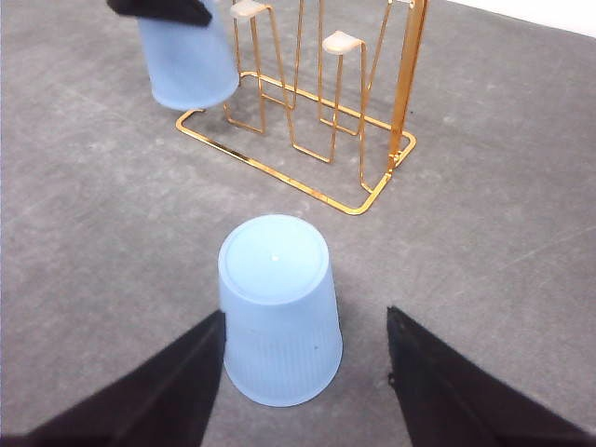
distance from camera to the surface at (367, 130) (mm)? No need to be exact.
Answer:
Around 448 millimeters.
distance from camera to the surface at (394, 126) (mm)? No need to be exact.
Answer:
Around 361 millimeters.
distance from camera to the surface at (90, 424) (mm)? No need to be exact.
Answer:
Around 70 millimeters.
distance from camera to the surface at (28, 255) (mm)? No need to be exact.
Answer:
Around 346 millimeters.
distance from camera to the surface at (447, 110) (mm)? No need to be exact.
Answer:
Around 469 millimeters.
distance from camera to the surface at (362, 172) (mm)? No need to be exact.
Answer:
Around 406 millimeters.
